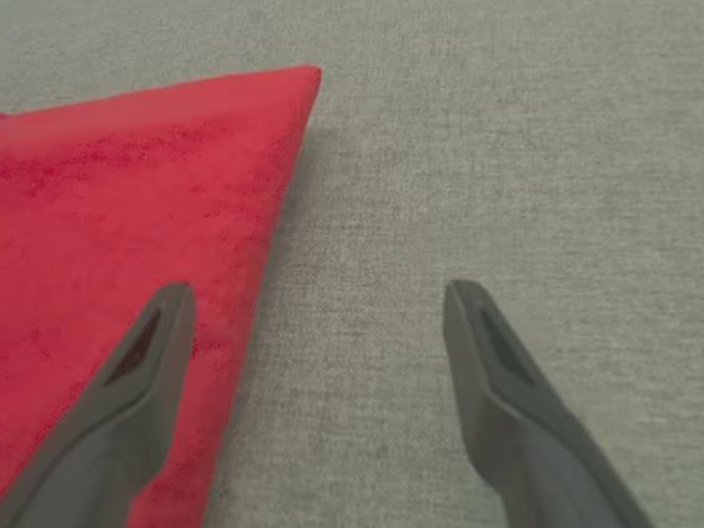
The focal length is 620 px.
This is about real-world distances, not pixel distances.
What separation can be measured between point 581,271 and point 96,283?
103mm

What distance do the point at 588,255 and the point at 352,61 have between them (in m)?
0.11

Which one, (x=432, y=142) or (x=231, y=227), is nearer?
(x=231, y=227)

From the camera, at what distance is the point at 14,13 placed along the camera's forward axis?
29.8 centimetres

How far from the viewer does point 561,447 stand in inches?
3.03

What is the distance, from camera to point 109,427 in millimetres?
74

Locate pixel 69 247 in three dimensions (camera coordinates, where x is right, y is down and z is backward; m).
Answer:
(-0.060, -0.003, -0.125)

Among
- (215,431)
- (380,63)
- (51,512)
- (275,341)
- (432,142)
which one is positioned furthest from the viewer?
(380,63)

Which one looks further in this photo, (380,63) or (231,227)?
(380,63)

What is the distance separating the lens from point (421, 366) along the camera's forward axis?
0.423 ft

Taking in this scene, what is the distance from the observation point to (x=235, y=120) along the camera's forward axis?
146mm

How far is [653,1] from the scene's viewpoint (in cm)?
20.9

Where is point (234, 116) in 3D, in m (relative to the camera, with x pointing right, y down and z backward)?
(-0.029, -0.036, -0.146)

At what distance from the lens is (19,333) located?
4.58 inches

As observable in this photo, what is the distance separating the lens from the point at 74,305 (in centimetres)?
11.9

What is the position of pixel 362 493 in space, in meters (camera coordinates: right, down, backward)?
(0.002, 0.042, -0.115)

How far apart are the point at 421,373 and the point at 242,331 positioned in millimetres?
38

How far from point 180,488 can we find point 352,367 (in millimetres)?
42

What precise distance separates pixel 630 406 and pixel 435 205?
0.212 ft

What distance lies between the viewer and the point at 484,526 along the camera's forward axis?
109 millimetres

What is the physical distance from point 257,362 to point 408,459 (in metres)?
0.04

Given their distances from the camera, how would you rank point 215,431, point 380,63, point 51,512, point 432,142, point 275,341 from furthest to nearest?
point 380,63 > point 432,142 > point 275,341 > point 215,431 > point 51,512

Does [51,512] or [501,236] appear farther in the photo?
[501,236]
